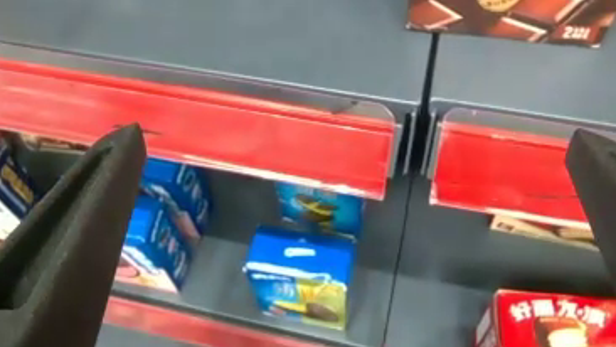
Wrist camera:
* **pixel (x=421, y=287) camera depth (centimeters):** 64.7
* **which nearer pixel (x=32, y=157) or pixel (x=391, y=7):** pixel (x=391, y=7)
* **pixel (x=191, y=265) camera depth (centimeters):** 67.2
